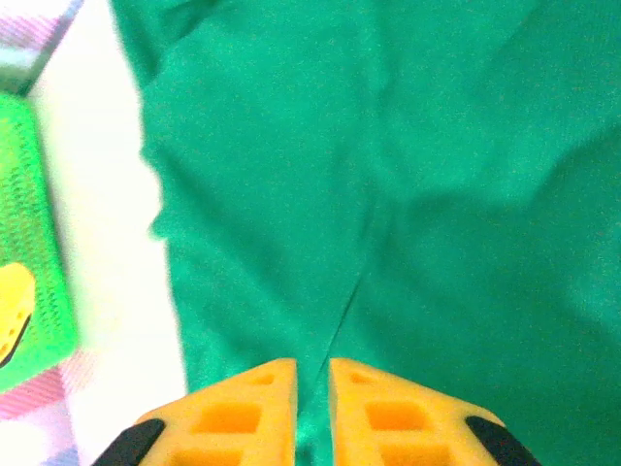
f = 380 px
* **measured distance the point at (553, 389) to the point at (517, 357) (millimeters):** 11
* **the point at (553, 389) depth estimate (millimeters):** 102
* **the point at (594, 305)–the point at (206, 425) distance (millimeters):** 93
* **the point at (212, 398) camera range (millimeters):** 70
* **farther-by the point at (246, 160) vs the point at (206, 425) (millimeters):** 106
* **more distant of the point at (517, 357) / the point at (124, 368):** point at (124, 368)
